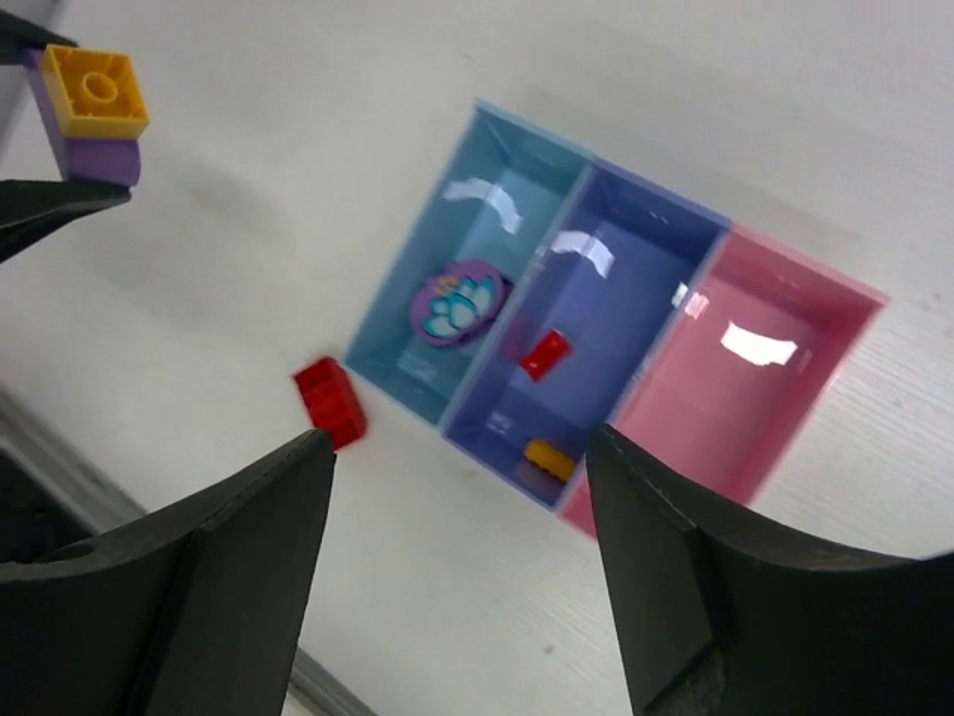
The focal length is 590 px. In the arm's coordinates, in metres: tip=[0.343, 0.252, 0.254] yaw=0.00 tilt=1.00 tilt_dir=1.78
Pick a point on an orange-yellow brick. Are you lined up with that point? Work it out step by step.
Orange-yellow brick: at (91, 82)
Spot straight below the gripper: (586, 424)
Error right in the picture ≈ -0.180 m
Error up in the picture ≈ 0.151 m
Picture right, in the arm's axes = (cos(yaw), sin(yaw)) = (cos(0.00), sin(0.00)) = (1.000, 0.000)
Picture up, in the arm's axes = (-sin(yaw), cos(yaw)) = (0.000, 1.000)
Move = error right × picture right + error up × picture up = -0.180 × (1.000, 0.000) + 0.151 × (0.000, 1.000) = (-0.180, 0.151) m
Goal = tip + move = (0.343, 0.252) + (-0.180, 0.151) = (0.163, 0.403) m
Length of the move = √((-0.180)² + 0.151²) = 0.235 m
Lined up (within 0.02 m)? 0.235 ≥ 0.02, so no
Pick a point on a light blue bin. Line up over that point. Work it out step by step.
Light blue bin: at (504, 187)
Spot straight below the gripper: (586, 424)
Error right in the picture ≈ -0.046 m
Error up in the picture ≈ 0.153 m
Picture right, in the arm's axes = (cos(yaw), sin(yaw)) = (cos(0.00), sin(0.00)) = (1.000, 0.000)
Picture up, in the arm's axes = (-sin(yaw), cos(yaw)) = (0.000, 1.000)
Move = error right × picture right + error up × picture up = -0.046 × (1.000, 0.000) + 0.153 × (0.000, 1.000) = (-0.046, 0.153) m
Goal = tip + move = (0.343, 0.252) + (-0.046, 0.153) = (0.297, 0.405) m
Length of the move = √((-0.046)² + 0.153²) = 0.160 m
Lined up already (within 0.02 m)? 0.160 ≥ 0.02, so no
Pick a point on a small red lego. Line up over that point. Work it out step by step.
Small red lego: at (555, 346)
Spot straight below the gripper: (586, 424)
Error right in the picture ≈ -0.014 m
Error up in the picture ≈ 0.046 m
Picture right, in the arm's axes = (cos(yaw), sin(yaw)) = (cos(0.00), sin(0.00)) = (1.000, 0.000)
Picture up, in the arm's axes = (-sin(yaw), cos(yaw)) = (0.000, 1.000)
Move = error right × picture right + error up × picture up = -0.014 × (1.000, 0.000) + 0.046 × (0.000, 1.000) = (-0.014, 0.046) m
Goal = tip + move = (0.343, 0.252) + (-0.014, 0.046) = (0.329, 0.298) m
Length of the move = √((-0.014)² + 0.046²) = 0.048 m
Lined up already (within 0.02 m)? 0.048 ≥ 0.02, so no
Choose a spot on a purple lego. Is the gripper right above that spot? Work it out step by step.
Purple lego: at (455, 309)
Spot straight below the gripper: (586, 424)
Error right in the picture ≈ -0.071 m
Error up in the picture ≈ 0.070 m
Picture right, in the arm's axes = (cos(yaw), sin(yaw)) = (cos(0.00), sin(0.00)) = (1.000, 0.000)
Picture up, in the arm's axes = (-sin(yaw), cos(yaw)) = (0.000, 1.000)
Move = error right × picture right + error up × picture up = -0.071 × (1.000, 0.000) + 0.070 × (0.000, 1.000) = (-0.071, 0.070) m
Goal = tip + move = (0.343, 0.252) + (-0.071, 0.070) = (0.272, 0.322) m
Length of the move = √((-0.071)² + 0.070²) = 0.100 m
Lined up (within 0.02 m)? 0.100 ≥ 0.02, so no
